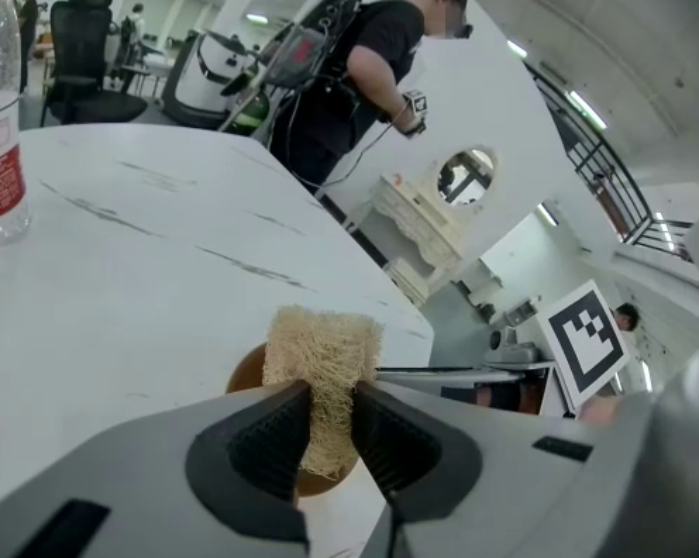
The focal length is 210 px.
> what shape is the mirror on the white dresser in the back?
round or oval
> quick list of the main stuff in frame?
gripper, loofah-like pad, table, bottle, person, mirror, chair
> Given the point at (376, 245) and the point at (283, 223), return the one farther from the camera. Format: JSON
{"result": "point at (376, 245)"}
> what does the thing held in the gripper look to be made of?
It looks like a tan, fibrous mesh, similar to natural loofah.
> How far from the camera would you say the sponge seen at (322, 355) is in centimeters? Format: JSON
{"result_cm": 9.4}
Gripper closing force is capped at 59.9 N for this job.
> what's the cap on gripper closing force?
It's capped at 59.9 N.
